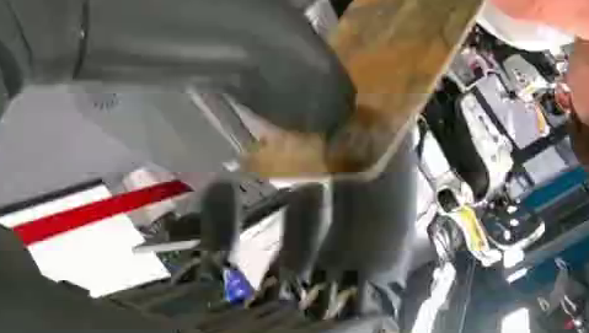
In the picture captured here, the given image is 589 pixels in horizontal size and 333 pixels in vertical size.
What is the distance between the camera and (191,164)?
143.6 centimetres

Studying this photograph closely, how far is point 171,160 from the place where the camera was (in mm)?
1453

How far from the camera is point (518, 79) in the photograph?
12.895 ft

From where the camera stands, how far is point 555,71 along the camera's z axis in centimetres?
384.5

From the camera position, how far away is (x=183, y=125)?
4.761ft

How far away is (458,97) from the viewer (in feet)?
6.64
